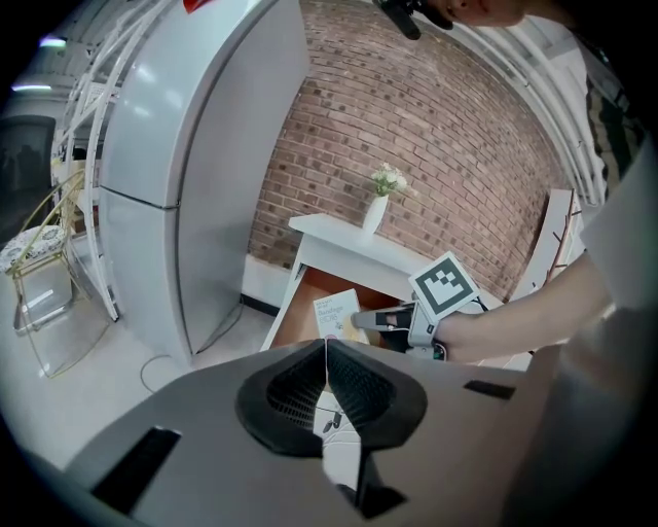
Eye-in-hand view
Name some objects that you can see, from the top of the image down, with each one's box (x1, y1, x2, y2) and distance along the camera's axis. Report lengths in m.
white flower bouquet: [371, 163, 407, 197], 0.584 m
white vase: [362, 196, 389, 235], 0.721 m
white drawer cabinet: [261, 214, 431, 351], 0.328 m

